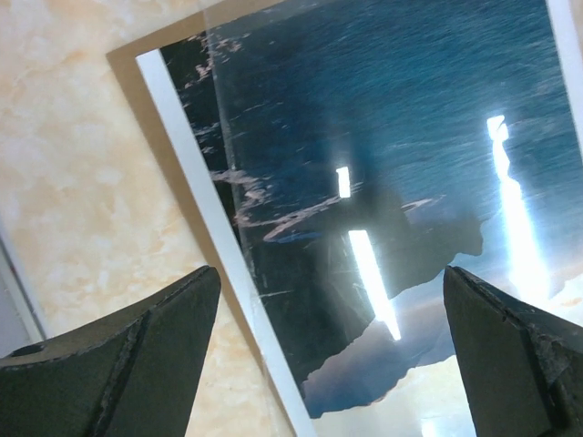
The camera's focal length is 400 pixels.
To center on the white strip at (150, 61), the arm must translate left.
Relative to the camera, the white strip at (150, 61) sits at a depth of 27 centimetres.
